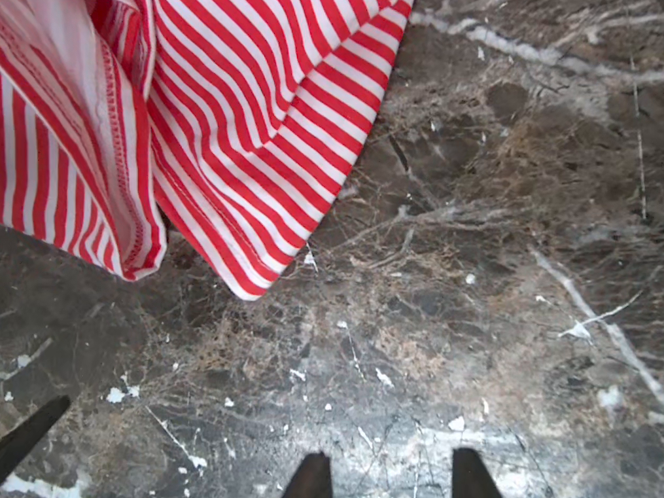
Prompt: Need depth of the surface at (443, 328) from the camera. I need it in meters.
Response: About 0.185 m

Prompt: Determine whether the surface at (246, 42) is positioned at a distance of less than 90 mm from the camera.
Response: No

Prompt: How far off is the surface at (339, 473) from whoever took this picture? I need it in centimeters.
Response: About 20.8 cm

